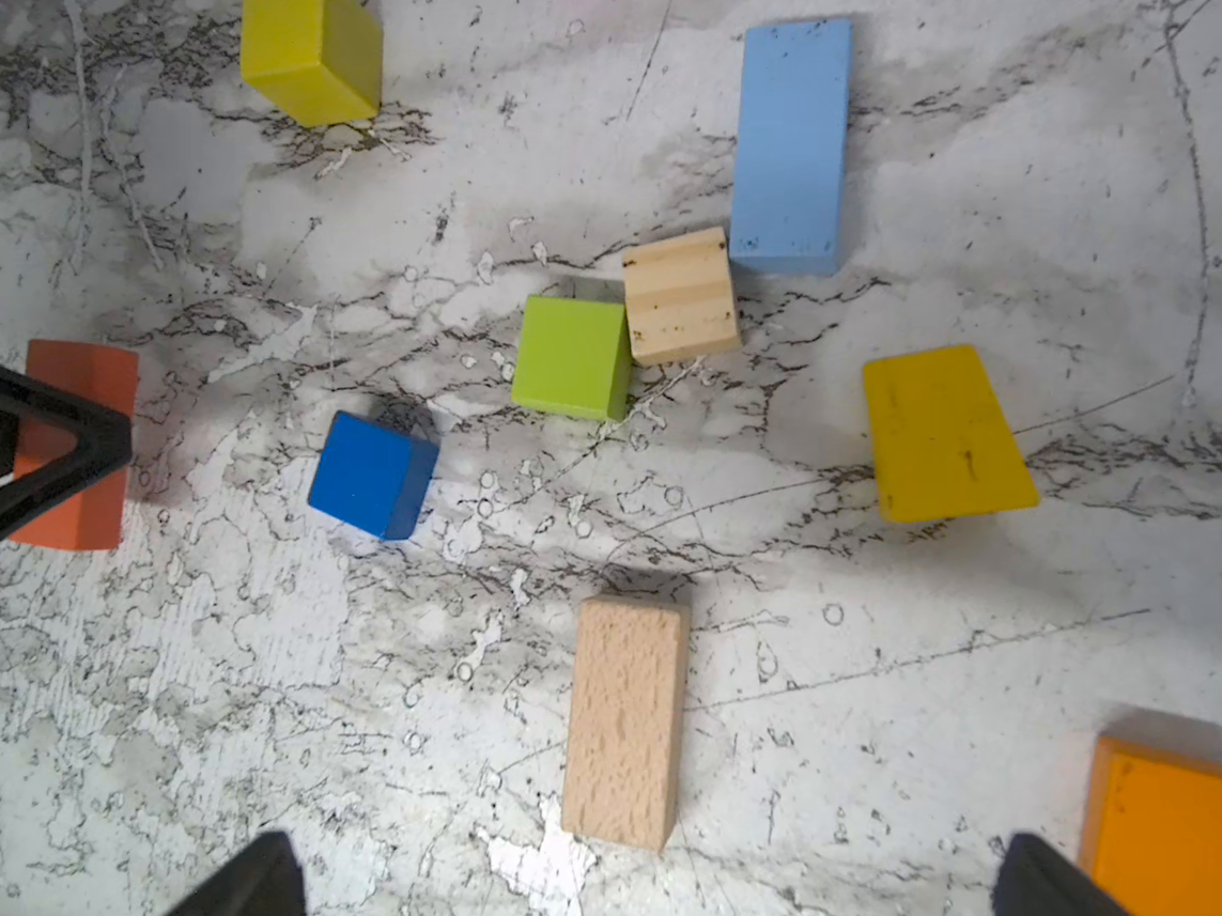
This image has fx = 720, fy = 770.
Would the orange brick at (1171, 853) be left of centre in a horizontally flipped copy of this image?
Yes.
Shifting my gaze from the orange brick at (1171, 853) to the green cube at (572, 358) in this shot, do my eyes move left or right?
Left.
